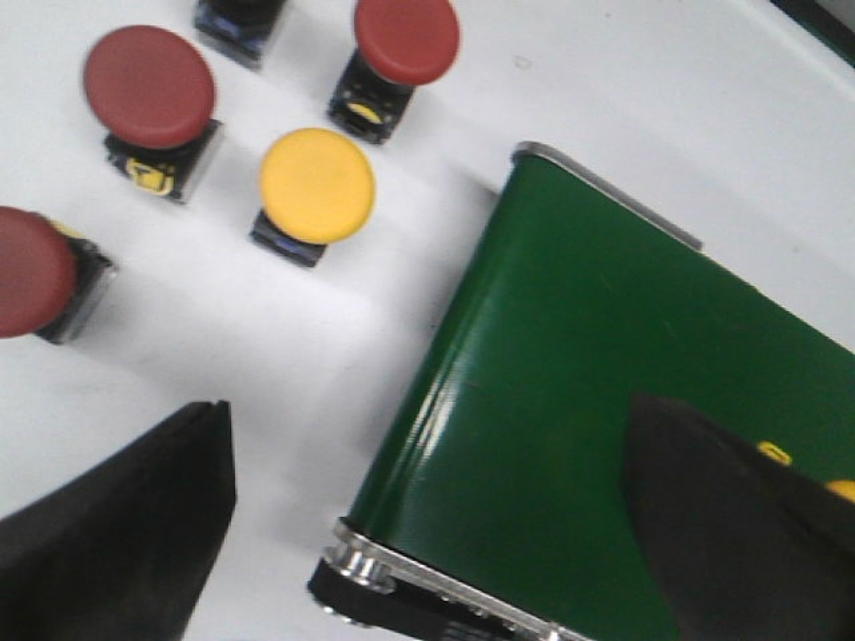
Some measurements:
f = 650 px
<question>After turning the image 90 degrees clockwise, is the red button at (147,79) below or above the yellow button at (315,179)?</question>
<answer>above</answer>
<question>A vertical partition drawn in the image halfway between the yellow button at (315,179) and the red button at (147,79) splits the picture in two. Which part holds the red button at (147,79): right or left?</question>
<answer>left</answer>
